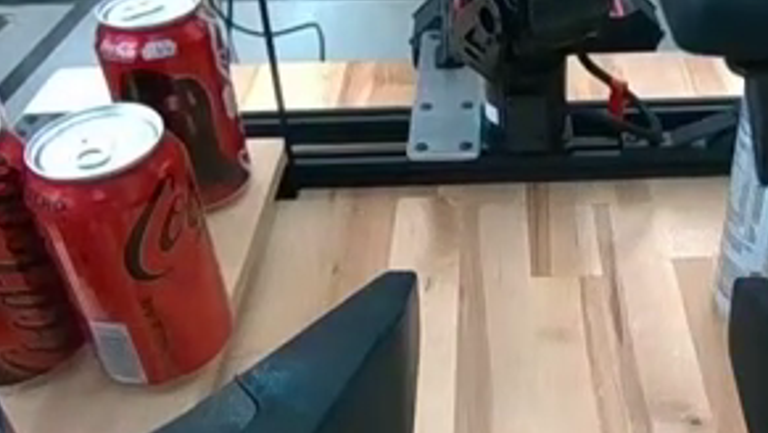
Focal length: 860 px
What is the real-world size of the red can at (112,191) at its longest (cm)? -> 12.6cm.
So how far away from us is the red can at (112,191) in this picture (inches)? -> 13.1in.
